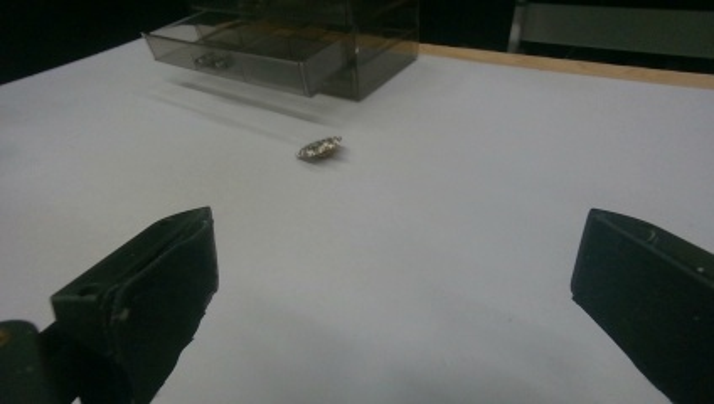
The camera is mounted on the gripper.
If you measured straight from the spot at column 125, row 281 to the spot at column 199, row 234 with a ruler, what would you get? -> approx 0.020 m
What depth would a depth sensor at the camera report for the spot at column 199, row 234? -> It's about 0.076 m away.
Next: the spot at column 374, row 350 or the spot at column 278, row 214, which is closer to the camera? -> Closer: the spot at column 374, row 350
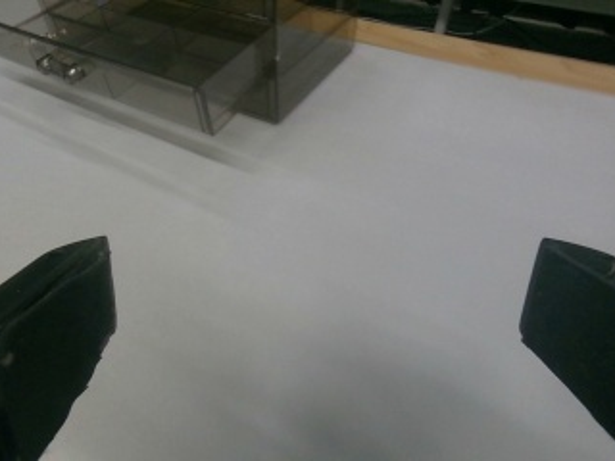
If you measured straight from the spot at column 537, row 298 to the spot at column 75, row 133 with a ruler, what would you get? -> approx 0.303 m
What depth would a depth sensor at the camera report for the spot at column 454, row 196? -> It's about 0.256 m away.
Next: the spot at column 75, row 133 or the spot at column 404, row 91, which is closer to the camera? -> Closer: the spot at column 75, row 133
